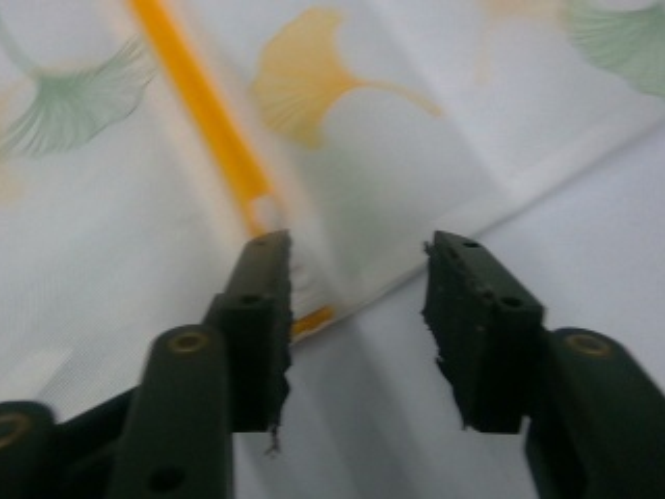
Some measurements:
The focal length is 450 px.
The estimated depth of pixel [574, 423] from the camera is 0.062 meters.
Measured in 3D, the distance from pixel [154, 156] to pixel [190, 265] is 0.038 meters.
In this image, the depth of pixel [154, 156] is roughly 0.145 meters.
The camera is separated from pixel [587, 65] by 0.175 meters.
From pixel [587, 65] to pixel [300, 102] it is 0.111 meters.
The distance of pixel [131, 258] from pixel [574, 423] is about 0.122 meters.
